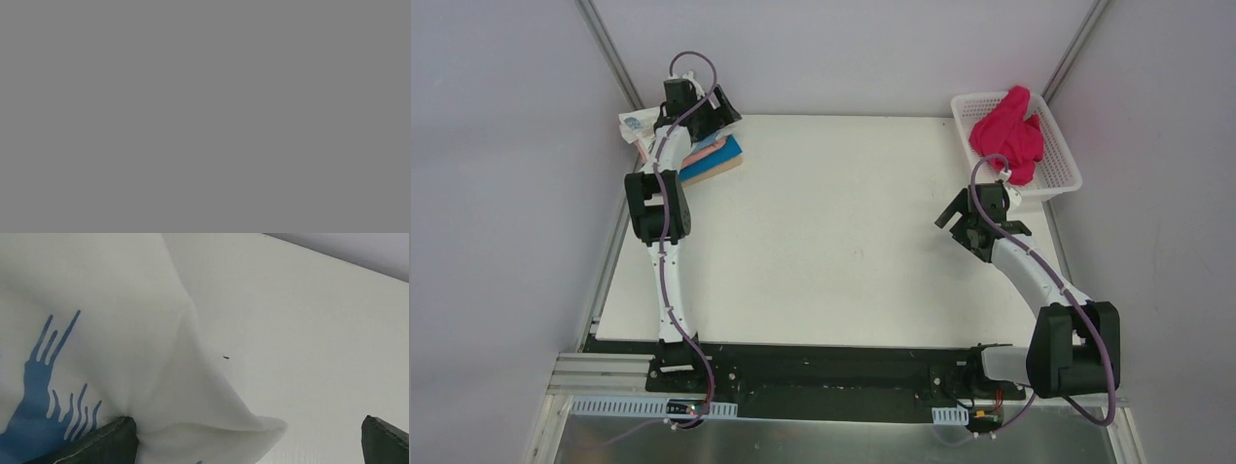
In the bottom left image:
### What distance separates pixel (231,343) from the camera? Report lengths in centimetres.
25.3 centimetres

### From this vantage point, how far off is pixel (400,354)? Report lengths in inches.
12.2 inches

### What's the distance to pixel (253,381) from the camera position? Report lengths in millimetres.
257 millimetres

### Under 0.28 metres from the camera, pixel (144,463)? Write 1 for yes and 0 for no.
1

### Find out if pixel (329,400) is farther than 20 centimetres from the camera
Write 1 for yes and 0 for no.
1

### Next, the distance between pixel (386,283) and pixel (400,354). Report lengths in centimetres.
6.2 centimetres

